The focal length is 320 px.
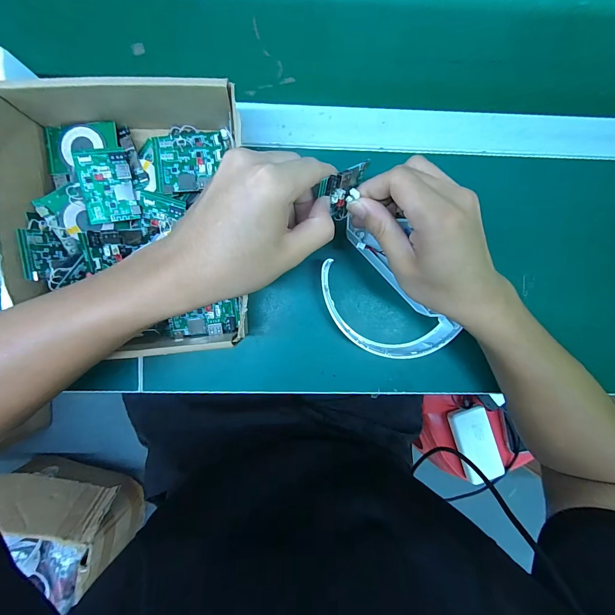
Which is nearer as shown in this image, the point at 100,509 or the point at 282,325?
the point at 282,325

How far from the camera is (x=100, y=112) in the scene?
0.290 meters

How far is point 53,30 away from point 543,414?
111.8 centimetres

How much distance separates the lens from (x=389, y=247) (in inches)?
9.60

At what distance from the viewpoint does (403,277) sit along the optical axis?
0.820ft

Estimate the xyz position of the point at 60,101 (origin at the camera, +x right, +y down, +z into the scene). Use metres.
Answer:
(-0.205, -0.171, 0.268)

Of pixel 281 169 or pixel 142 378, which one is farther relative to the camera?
pixel 142 378

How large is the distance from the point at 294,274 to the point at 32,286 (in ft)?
0.727

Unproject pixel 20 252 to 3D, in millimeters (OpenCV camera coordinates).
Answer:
(-228, -44, 257)

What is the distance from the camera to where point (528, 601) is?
8.55 inches

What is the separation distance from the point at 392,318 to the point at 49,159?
353 mm

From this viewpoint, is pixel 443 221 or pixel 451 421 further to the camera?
pixel 451 421

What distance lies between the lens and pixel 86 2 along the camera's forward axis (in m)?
0.728

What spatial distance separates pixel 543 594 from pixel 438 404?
0.433m

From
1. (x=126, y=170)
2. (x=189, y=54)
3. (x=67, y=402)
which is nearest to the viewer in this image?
(x=126, y=170)

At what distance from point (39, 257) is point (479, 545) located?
43.3 cm

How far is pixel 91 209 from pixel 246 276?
17.7cm

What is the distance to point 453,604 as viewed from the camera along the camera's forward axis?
0.675 ft

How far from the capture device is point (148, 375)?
33.0 cm

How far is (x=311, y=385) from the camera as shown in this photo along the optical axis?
33.8 cm

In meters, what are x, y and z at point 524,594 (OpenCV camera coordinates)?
(0.149, 0.197, 0.222)

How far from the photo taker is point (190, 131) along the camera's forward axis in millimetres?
306

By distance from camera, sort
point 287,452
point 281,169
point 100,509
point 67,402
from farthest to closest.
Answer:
1. point 67,402
2. point 100,509
3. point 287,452
4. point 281,169
